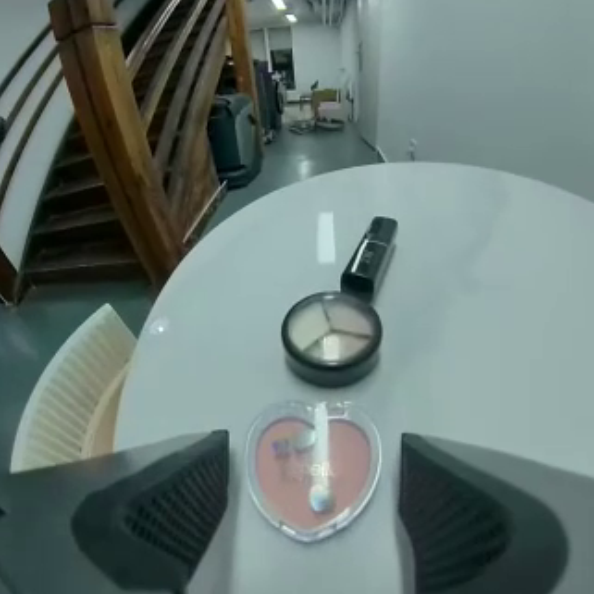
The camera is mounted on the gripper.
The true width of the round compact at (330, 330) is 5cm.
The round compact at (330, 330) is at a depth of 13cm.
